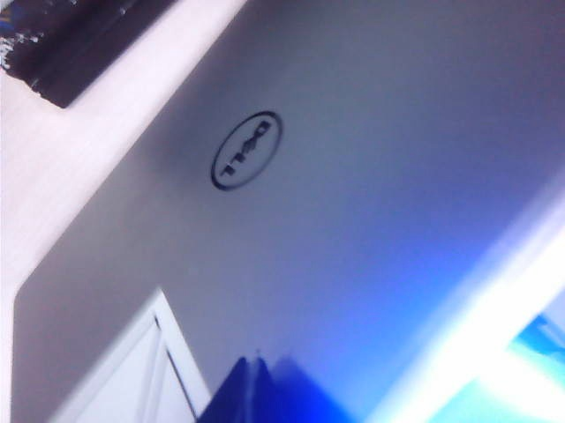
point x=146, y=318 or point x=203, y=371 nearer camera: Point x=203, y=371.
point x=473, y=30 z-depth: 112mm.
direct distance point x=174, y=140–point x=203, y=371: 140mm.
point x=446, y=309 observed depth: 80mm.
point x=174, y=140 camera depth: 220mm.
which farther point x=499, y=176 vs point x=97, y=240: Point x=97, y=240.
